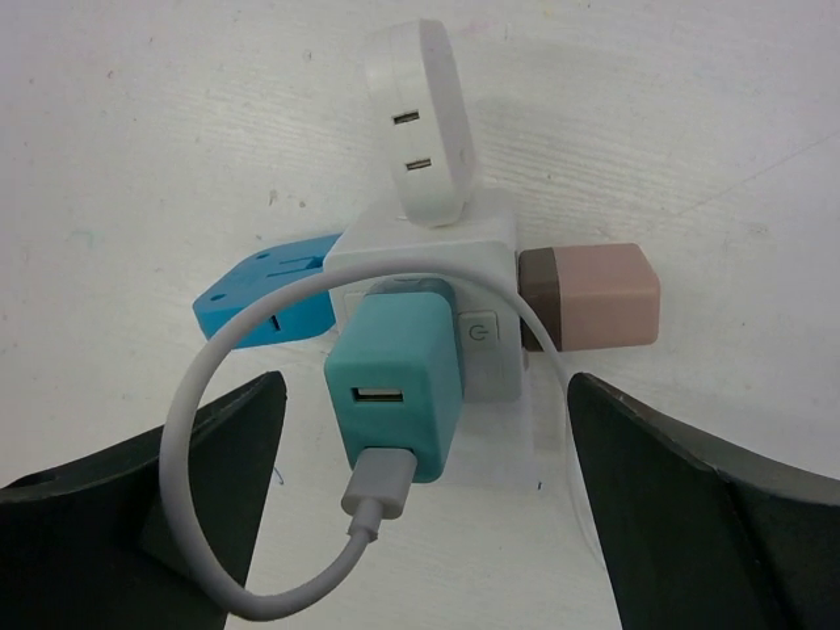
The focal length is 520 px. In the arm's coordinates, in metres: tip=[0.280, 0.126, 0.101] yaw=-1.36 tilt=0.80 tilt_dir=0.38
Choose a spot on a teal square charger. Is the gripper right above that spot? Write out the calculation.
Teal square charger: at (394, 381)
Where the gripper would land: (425, 385)
Error right in the picture ≈ -0.004 m
Error up in the picture ≈ 0.006 m
Picture right, in the arm's axes = (cos(yaw), sin(yaw)) = (cos(-1.36), sin(-1.36)) = (0.209, -0.978)
Picture up, in the arm's axes = (-sin(yaw), cos(yaw)) = (0.978, 0.209)
Move = error right · picture right + error up · picture up = -0.004 · (0.209, -0.978) + 0.006 · (0.978, 0.209) = (0.005, 0.005) m
Goal = tip + move = (0.280, 0.126) + (0.005, 0.005) = (0.285, 0.131) m
Length of the move = √(0.005² + 0.005²) = 0.007 m
Lined up (within 0.02 m)? 0.007 < 0.02, so yes
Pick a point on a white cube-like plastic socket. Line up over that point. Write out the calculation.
White cube-like plastic socket: at (488, 263)
Where the gripper would land: (425, 385)
Error right in the picture ≈ 0.017 m
Error up in the picture ≈ 0.035 m
Picture right, in the arm's axes = (cos(yaw), sin(yaw)) = (cos(-1.36), sin(-1.36)) = (0.209, -0.978)
Picture up, in the arm's axes = (-sin(yaw), cos(yaw)) = (0.978, 0.209)
Move = error right · picture right + error up · picture up = 0.017 · (0.209, -0.978) + 0.035 · (0.978, 0.209) = (0.038, -0.009) m
Goal = tip + move = (0.280, 0.126) + (0.038, -0.009) = (0.318, 0.117) m
Length of the move = √(0.038² + (-0.009)²) = 0.039 m
Already lined up (within 0.02 m)? 0.039 ≥ 0.02, so no
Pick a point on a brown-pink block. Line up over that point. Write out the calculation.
Brown-pink block: at (597, 295)
Where the gripper would land: (425, 385)
Error right in the picture ≈ 0.051 m
Error up in the picture ≈ 0.025 m
Picture right, in the arm's axes = (cos(yaw), sin(yaw)) = (cos(-1.36), sin(-1.36)) = (0.209, -0.978)
Picture up, in the arm's axes = (-sin(yaw), cos(yaw)) = (0.978, 0.209)
Move = error right · picture right + error up · picture up = 0.051 · (0.209, -0.978) + 0.025 · (0.978, 0.209) = (0.035, -0.045) m
Goal = tip + move = (0.280, 0.126) + (0.035, -0.045) = (0.315, 0.081) m
Length of the move = √(0.035² + (-0.045)²) = 0.057 m
Already lined up (within 0.02 m)? 0.057 ≥ 0.02, so no
